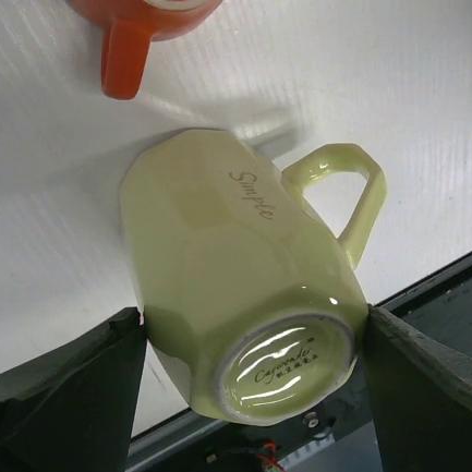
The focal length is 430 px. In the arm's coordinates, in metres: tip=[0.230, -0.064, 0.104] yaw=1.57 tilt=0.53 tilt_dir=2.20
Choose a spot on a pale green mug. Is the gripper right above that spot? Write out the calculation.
Pale green mug: at (251, 297)
Spot straight below the gripper: (255, 317)
Gap right in the image ~ -0.011 m
Gap up in the image ~ 0.027 m
Image right, in the arm's axes = (cos(yaw), sin(yaw)) = (cos(1.57), sin(1.57)) = (0.001, 1.000)
Image up, in the arm's axes = (-sin(yaw), cos(yaw)) = (-1.000, 0.001)
Move = gap right * image right + gap up * image up = -0.011 * (0.001, 1.000) + 0.027 * (-1.000, 0.001) = (-0.027, -0.011) m
New position = tip + move = (0.230, -0.064) + (-0.027, -0.011) = (0.203, -0.075) m
Distance to move = sqrt((-0.027)**2 + (-0.011)**2) = 0.029 m
Lined up (within 0.02 m)? 0.029 >= 0.02, so no
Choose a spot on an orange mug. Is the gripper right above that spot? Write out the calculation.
Orange mug: at (132, 22)
Spot straight below the gripper: (255, 317)
Gap right in the image ~ -0.019 m
Gap up in the image ~ 0.089 m
Image right, in the arm's axes = (cos(yaw), sin(yaw)) = (cos(1.57), sin(1.57)) = (0.001, 1.000)
Image up, in the arm's axes = (-sin(yaw), cos(yaw)) = (-1.000, 0.001)
Move = gap right * image right + gap up * image up = -0.019 * (0.001, 1.000) + 0.089 * (-1.000, 0.001) = (-0.089, -0.019) m
New position = tip + move = (0.230, -0.064) + (-0.089, -0.019) = (0.141, -0.083) m
Distance to move = sqrt((-0.089)**2 + (-0.019)**2) = 0.091 m
Lined up (within 0.02 m)? 0.091 >= 0.02, so no
